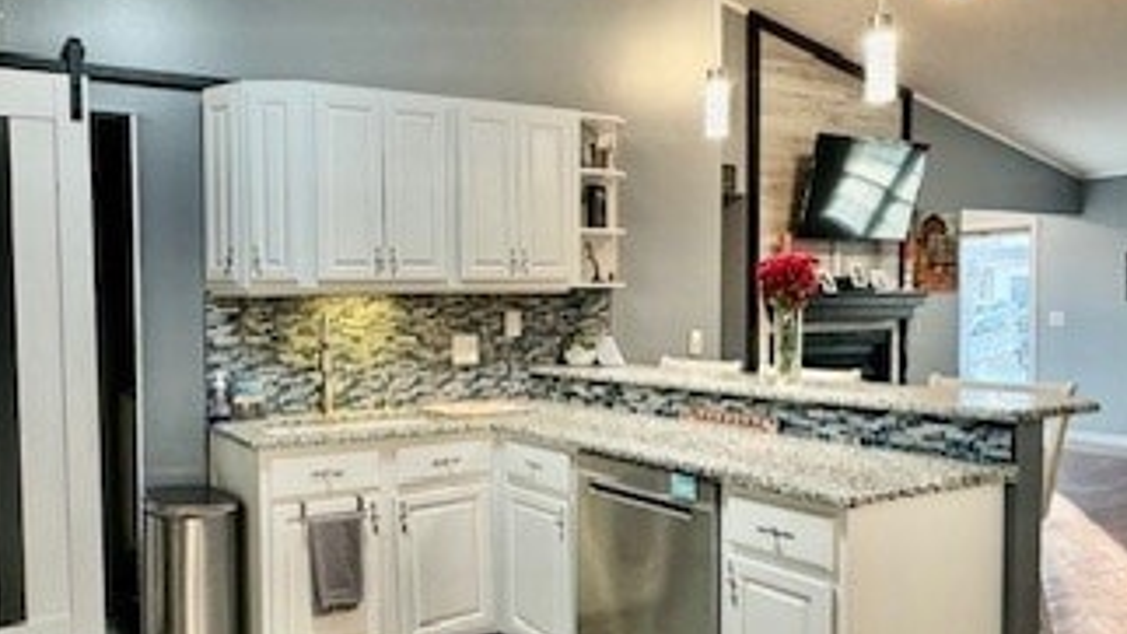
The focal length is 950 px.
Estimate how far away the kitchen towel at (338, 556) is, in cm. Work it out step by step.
Endpoints: (333, 511), (341, 614)
Actual size: about 36.5 cm
Size in the image = sqrt((341 - 333)^2 + (614 - 511)^2) = 103 px
Distance from the camera = focal length * actual size / size in the image = 950 * 36.5 / 103 = 336.7 cm
